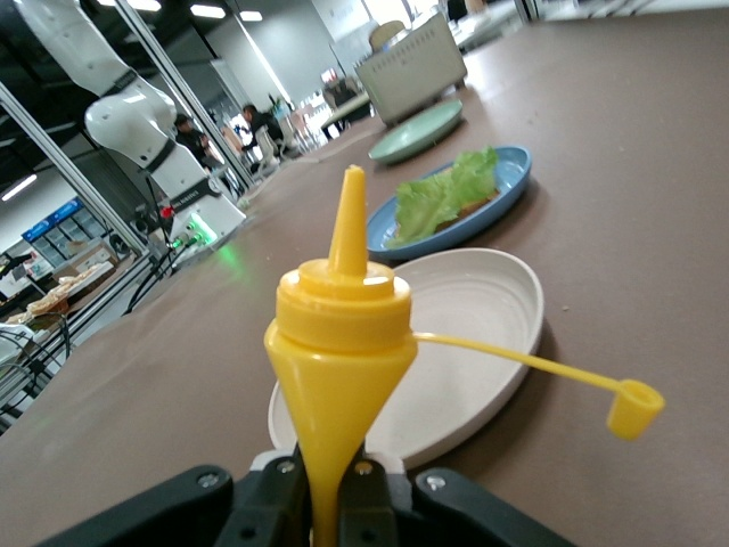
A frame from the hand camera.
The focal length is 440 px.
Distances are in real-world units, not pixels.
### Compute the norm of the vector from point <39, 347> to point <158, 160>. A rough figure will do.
0.81 metres

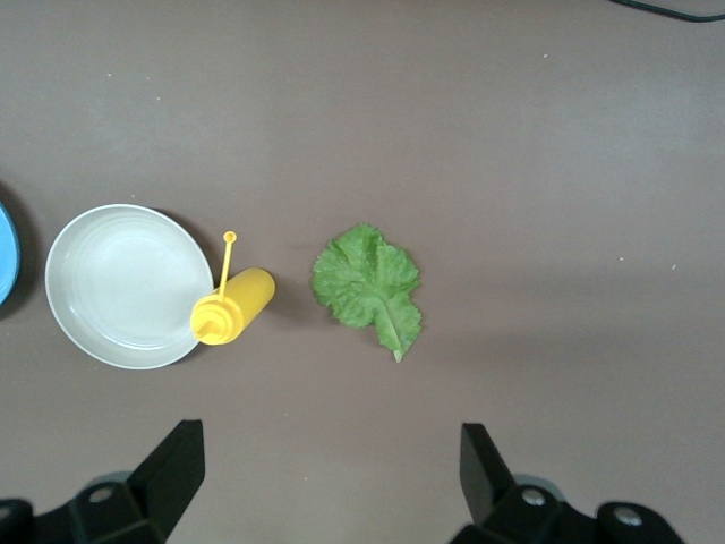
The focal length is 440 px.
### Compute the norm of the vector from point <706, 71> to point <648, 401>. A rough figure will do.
0.39 metres

